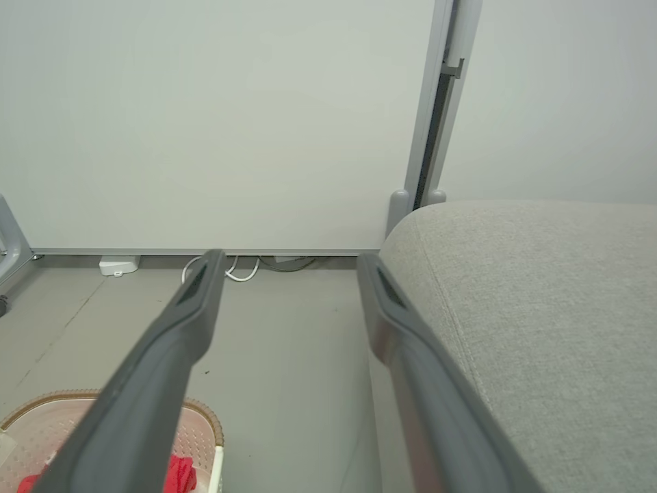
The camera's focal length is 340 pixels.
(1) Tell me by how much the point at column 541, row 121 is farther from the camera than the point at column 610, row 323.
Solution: 415 millimetres
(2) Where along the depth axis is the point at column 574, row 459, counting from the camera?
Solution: 200 millimetres
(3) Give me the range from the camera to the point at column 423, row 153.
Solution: 714 millimetres
